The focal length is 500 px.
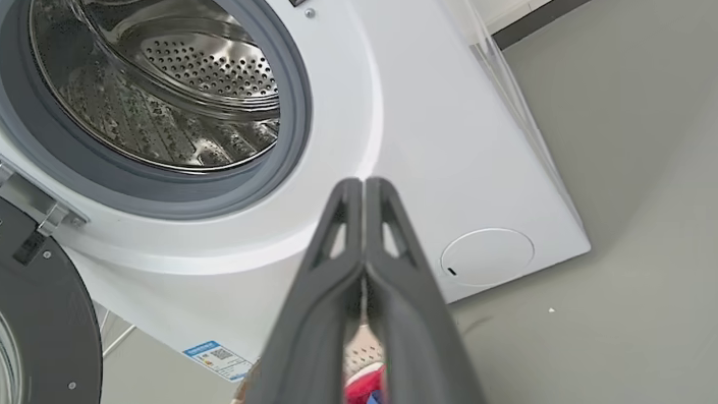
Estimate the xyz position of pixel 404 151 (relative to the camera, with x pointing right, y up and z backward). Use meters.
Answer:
(0.047, 0.054, -0.522)

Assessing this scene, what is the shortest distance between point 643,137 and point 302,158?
20.09 inches

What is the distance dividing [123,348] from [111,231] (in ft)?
2.459

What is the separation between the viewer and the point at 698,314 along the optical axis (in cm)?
54.7

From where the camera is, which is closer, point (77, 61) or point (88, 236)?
point (88, 236)

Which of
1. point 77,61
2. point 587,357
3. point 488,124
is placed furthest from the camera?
point 77,61

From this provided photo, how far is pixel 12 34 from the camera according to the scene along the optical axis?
1.600ft

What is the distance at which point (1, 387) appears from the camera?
53.4 cm

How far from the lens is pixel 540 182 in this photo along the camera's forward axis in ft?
1.813

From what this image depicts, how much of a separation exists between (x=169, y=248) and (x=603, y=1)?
925 mm

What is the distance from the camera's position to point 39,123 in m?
0.560

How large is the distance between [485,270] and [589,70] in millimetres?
464

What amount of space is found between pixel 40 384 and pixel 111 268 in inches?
6.28

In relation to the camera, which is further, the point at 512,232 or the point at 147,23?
the point at 147,23

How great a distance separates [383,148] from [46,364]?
443 mm

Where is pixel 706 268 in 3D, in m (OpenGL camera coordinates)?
(0.391, -0.074, -0.571)

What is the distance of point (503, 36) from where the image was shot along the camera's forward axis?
1.051m

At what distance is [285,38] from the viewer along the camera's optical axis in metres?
0.460

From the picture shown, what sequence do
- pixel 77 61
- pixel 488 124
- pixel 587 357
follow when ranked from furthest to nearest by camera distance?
pixel 77 61 → pixel 587 357 → pixel 488 124

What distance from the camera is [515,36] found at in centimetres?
105.8

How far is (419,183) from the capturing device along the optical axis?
55.3 cm

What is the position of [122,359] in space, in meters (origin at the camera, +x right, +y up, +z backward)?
(-0.568, -0.377, -1.232)

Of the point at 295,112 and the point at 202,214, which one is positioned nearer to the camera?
the point at 295,112
